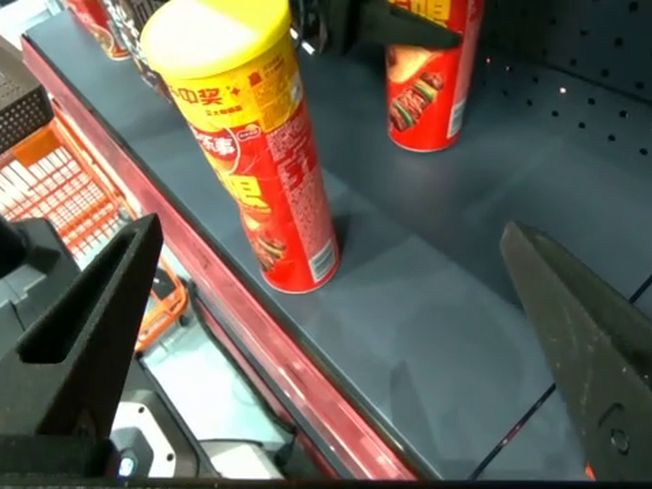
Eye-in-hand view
* **farther target (the held can at pixel (428, 75), point (3, 450)):** held can at pixel (428, 75)
* **sensor-to-point (212, 34) distance (cm):** 19
* **depth to point (190, 459) (cm):** 42
* **lens-to-point (379, 386) distance (cm):** 31
* **camera depth of point (607, 192) (cm):** 37
* **point (329, 337) distance from lens (cm):** 33
* **point (349, 208) depth from viewpoint (cm):** 40
